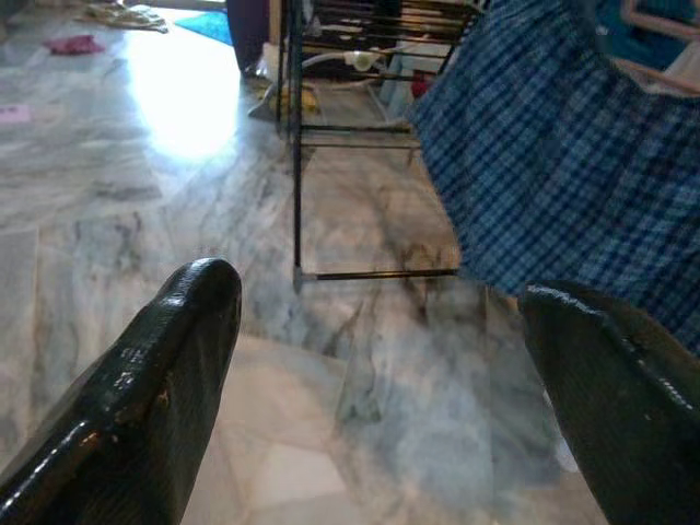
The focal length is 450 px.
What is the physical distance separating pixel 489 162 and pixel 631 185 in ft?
0.565

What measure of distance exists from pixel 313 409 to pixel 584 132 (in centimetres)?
64.6

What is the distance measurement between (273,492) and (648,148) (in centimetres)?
72.0

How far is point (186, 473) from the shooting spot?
0.075 meters

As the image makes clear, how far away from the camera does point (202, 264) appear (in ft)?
0.303

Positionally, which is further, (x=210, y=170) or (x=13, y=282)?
(x=210, y=170)

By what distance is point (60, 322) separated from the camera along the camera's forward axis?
0.899 m

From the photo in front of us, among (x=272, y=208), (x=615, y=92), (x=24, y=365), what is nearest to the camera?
(x=615, y=92)

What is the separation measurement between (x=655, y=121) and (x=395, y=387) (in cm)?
64.4

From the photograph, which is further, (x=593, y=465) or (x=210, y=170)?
(x=210, y=170)

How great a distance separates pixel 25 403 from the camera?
77.8 cm

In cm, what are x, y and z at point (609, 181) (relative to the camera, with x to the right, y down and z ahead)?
(28.5, -9.2, 49.4)

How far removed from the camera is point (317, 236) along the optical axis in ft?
3.951

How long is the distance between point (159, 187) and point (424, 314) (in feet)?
2.699

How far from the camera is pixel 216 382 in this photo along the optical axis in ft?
0.289

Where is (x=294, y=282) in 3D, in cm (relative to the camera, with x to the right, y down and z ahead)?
(-14.2, 4.6, 105.8)

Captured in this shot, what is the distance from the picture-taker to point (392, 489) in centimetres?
76.5

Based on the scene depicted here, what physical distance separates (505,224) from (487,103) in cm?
15.9

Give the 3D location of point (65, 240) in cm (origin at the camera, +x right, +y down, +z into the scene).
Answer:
(-69.7, -5.7, 106.1)

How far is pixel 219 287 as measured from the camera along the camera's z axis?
88mm

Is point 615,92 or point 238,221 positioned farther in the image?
point 238,221

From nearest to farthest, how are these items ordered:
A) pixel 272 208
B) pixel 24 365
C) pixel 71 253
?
pixel 24 365 → pixel 71 253 → pixel 272 208

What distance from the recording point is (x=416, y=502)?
29.76 inches
